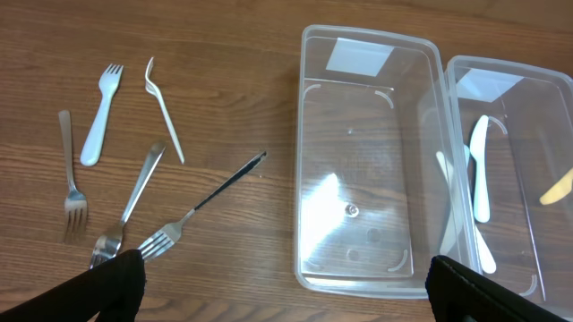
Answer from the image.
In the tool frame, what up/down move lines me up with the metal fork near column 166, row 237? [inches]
The up/down offset of the metal fork near column 166, row 237 from the tool axis, in the gripper's frame, is 6.5 inches down.
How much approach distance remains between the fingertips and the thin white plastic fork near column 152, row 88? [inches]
13.7 inches along the approach axis.
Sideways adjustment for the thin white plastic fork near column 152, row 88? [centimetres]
19.4 centimetres to the left, roughly.
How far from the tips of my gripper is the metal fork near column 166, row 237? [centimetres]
The fingertips are 29.9 centimetres from the metal fork near column 166, row 237.
